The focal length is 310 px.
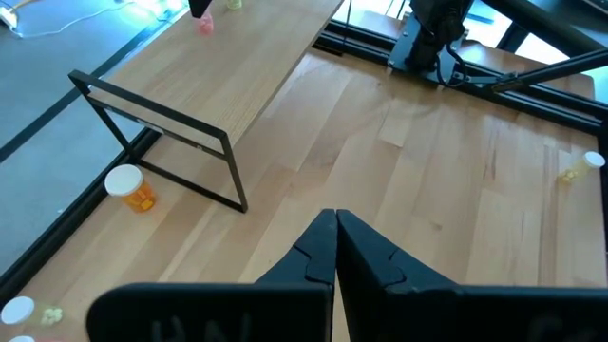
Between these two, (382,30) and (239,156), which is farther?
(382,30)

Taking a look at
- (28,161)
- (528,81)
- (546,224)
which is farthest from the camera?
(28,161)

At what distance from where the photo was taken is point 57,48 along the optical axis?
194.8cm

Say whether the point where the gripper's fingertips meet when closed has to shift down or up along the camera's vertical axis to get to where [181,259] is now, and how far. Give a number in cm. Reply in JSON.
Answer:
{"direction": "down", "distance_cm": 9.7}

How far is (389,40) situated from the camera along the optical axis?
668 millimetres

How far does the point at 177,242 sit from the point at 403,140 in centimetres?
40.4

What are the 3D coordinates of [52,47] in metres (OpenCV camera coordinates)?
(-1.626, -0.814, 1.951)

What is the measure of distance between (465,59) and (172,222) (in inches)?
26.32

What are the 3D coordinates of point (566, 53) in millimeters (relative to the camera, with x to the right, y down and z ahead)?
(569, -265, 665)

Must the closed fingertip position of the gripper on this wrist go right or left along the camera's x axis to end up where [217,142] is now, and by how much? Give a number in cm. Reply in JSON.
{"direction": "left", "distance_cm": 10.9}

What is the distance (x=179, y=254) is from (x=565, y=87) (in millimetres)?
796

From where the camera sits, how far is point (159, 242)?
430mm

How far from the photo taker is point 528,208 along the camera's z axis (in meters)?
0.483

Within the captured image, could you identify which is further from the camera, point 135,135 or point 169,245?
point 135,135

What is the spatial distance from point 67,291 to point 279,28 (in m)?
0.460

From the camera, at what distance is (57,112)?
1.639 meters

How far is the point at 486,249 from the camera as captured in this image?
44.4 centimetres

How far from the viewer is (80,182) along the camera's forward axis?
1383 mm

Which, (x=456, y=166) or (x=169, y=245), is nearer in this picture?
(x=169, y=245)

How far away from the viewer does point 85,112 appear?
162.1 cm

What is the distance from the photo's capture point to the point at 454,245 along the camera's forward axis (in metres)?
0.446

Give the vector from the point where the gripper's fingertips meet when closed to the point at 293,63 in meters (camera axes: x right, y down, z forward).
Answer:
(-0.028, -0.171, 0.310)

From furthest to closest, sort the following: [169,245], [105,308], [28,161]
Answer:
[28,161] → [169,245] → [105,308]

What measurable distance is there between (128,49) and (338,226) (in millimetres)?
2381

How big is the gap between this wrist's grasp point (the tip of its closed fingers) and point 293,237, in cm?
34.2

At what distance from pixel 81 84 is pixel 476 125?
2.025ft

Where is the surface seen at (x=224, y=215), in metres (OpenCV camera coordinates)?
(-0.121, 0.060, 0.456)
